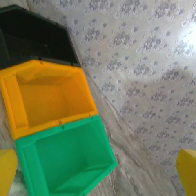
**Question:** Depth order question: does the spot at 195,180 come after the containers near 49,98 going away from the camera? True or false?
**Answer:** false

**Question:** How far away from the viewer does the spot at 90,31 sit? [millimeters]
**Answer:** 475 mm, roughly.

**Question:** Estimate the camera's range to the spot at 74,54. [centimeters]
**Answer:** Maybe 39.4 cm.

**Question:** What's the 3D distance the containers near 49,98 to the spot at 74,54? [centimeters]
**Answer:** roughly 12.2 cm

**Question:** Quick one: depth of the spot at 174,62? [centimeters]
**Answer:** The camera is 47.0 cm from the spot at 174,62.

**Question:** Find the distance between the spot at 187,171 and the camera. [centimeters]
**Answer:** It's about 8.4 cm away.

